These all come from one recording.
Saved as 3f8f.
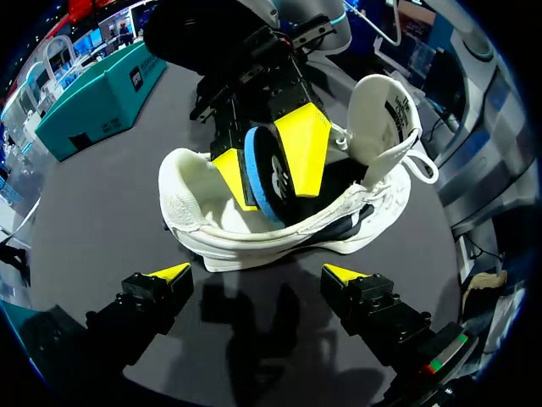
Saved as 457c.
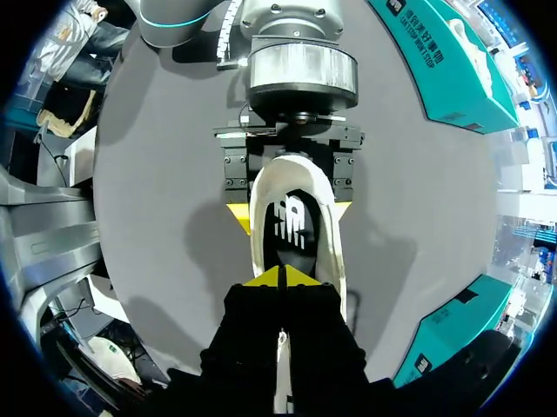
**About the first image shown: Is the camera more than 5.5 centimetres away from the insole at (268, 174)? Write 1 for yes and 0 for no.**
1

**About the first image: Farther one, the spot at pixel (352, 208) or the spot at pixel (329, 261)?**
The spot at pixel (329, 261)

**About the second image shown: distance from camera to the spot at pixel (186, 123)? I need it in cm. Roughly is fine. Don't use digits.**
Twenty-one centimetres

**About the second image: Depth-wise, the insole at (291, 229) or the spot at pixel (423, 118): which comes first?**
The insole at (291, 229)

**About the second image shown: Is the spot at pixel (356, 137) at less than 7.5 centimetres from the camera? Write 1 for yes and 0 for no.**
0

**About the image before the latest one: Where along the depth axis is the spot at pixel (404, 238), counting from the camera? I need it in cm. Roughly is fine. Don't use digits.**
Twenty-one centimetres

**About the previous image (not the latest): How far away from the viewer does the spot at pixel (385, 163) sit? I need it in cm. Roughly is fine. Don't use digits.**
Eight centimetres

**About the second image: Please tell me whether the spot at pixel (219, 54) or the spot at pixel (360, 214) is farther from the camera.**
The spot at pixel (360, 214)

